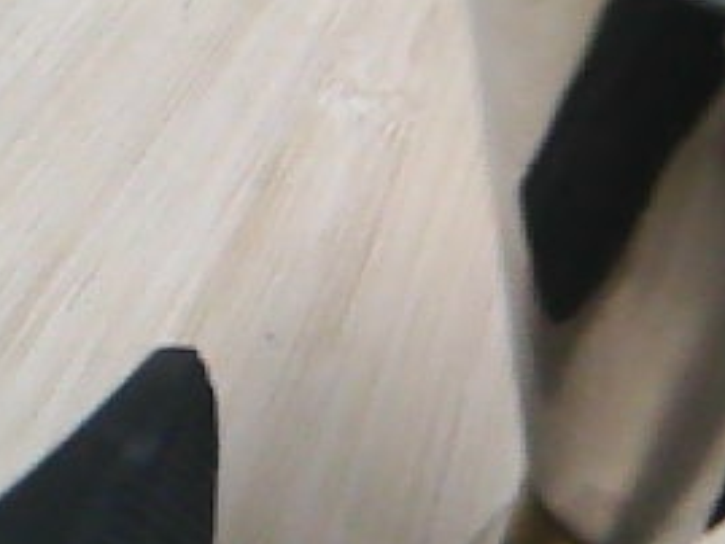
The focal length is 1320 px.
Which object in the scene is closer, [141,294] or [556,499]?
[556,499]

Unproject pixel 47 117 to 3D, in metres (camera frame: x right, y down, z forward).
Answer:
(-0.050, -0.025, 0.218)

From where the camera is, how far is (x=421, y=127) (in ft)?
0.752

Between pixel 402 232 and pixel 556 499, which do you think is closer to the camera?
pixel 556 499

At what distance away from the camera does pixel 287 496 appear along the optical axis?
174mm

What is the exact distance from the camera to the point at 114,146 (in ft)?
0.706

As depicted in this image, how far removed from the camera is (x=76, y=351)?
0.186 meters

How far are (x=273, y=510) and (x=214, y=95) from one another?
82 mm

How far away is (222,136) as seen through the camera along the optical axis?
22.1cm

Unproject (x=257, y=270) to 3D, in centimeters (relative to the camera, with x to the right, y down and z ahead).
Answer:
(-1.5, 0.0, 20.0)

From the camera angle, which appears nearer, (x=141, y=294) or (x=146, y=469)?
(x=146, y=469)

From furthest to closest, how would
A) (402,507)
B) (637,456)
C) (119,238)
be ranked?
(119,238), (402,507), (637,456)

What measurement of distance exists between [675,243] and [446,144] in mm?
160

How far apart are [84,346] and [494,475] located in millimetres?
57

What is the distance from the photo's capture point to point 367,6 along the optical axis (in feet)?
0.833

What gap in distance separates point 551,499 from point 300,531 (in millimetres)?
75

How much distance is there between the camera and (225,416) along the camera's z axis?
18.1 cm

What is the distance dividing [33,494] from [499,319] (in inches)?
4.53

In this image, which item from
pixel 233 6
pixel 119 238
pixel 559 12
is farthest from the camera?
pixel 233 6

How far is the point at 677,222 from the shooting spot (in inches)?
2.62

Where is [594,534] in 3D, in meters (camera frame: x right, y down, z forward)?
(0.017, 0.019, 0.099)

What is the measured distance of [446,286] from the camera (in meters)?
0.203
